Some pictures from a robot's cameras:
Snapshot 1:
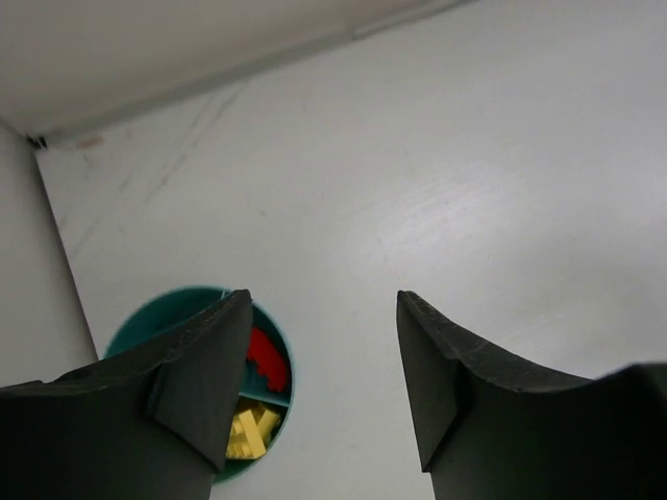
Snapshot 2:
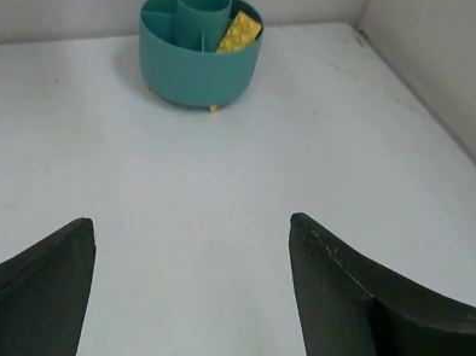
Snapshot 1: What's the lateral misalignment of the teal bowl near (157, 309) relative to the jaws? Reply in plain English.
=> 14.4 cm to the left to line up with the teal bowl near (157, 309).
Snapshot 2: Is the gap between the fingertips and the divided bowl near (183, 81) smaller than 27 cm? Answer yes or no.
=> no
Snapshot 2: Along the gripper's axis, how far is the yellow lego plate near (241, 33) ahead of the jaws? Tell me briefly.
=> 38.3 cm ahead.
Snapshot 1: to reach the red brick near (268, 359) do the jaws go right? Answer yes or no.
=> no
